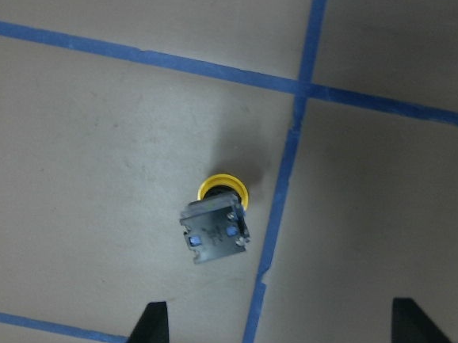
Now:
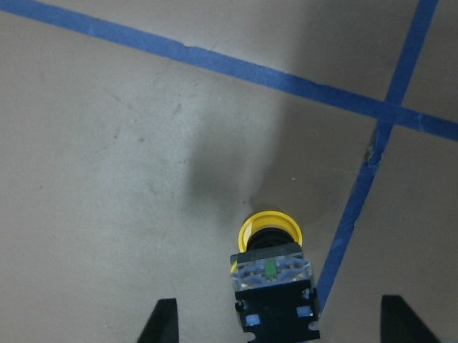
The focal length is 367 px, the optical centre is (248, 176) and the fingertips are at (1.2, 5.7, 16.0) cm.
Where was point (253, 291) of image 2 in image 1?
[193, 218]
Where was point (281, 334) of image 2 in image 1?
[218, 251]
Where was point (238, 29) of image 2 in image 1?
[178, 34]
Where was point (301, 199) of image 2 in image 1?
[244, 163]
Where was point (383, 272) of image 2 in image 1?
[317, 219]
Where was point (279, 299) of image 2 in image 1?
[213, 223]
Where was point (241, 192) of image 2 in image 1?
[196, 161]
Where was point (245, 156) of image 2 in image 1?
[196, 132]
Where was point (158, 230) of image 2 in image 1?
[135, 197]
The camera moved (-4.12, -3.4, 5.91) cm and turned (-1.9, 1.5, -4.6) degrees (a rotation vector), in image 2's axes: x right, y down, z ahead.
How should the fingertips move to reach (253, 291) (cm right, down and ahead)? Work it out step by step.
Same point in image 1: (193, 218)
Lens distortion: small
Corrected for the turn = (193, 218) rotated by (1.9, -1.5, 4.6) degrees = (181, 201)
Shift in y = 201 - 291 = -90 px
Pixels from centre = 201 - 176 = 25 px
Depth = (focal length * move down - pixels from centre * move ahead) / shift = (367 * (-3.4) - 25 * 5.91) / (-90) = (-1247.8 - 147.75) / (-90) = -1395.55 / (-90) = 15.5 cm
Right of the camera = (x - centre x) * depth / focal length = (253 - 248) * 15.5 / 367 = 0.2 cm
Down from the camera = (y - centre y) * depth / focal length = (291 - 176) * 15.5 / 367 = 4.9 cm
Offset = (right, down, depth) - fingertips = (0.2, 4.9, 15.5) - (1.2, 5.7, 16.0) = (-1.0, -0.8, -0.5) cm
Between the fingers? yes
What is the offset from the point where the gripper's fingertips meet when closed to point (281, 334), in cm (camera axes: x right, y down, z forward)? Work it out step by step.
Same point in image 1: (218, 251)
Lens distortion: small
Corrected for the turn = (218, 251) rotated by (1.9, -1.5, 4.6) degrees = (203, 236)
Shift in y = 236 - 334 = -98 px
Pixels from centre = 236 - 176 = 60 px
Depth = (focal length * move down - pixels from centre * move ahead) / shift = (367 * (-3.4) - 60 * 5.91) / (-98) = (-1247.8 - 354.6) / (-98) = -1602.4 / (-98) = 16.4 cm
Right of the camera = (x - centre x) * depth / focal length = (281 - 248) * 16.4 / 367 = 1.5 cm
Down from the camera = (y - centre y) * depth / focal length = (334 - 176) * 16.4 / 367 = 7.1 cm
Offset = (right, down, depth) - fingertips = (1.5, 7.1, 16.4) - (1.2, 5.7, 16.0) = (0.3, 1.4, 0.4) cm
Between the fingers? maybe
